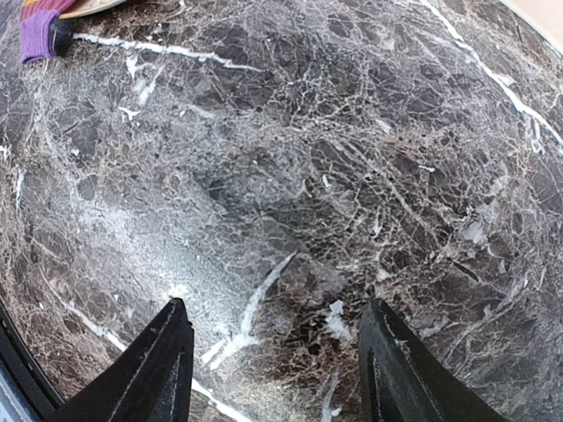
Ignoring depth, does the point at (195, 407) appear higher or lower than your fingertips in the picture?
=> lower
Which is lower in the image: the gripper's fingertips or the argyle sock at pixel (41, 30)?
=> the gripper's fingertips
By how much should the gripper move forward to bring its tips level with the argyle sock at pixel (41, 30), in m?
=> 0.148 meters
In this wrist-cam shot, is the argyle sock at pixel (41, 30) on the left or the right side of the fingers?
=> left
